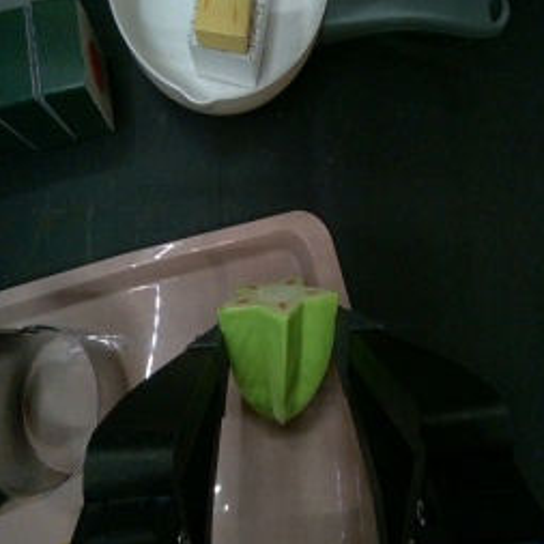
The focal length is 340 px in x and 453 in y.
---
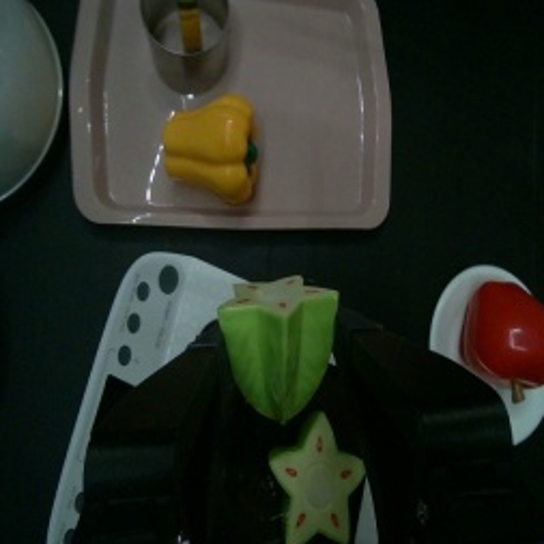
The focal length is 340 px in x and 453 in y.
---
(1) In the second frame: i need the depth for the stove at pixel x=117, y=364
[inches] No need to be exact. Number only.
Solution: 8
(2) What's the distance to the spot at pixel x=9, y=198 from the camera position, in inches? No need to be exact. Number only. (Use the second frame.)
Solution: 9
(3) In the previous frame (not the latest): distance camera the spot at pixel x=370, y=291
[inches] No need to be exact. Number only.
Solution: 7
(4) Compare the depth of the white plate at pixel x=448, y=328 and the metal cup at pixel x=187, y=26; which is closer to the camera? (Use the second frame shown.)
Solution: metal cup
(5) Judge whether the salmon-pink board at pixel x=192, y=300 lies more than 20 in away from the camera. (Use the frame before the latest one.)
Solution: Nope
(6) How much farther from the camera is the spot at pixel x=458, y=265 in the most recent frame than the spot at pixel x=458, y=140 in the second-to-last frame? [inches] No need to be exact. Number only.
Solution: 3
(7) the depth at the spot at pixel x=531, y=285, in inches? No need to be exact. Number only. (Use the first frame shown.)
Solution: 8
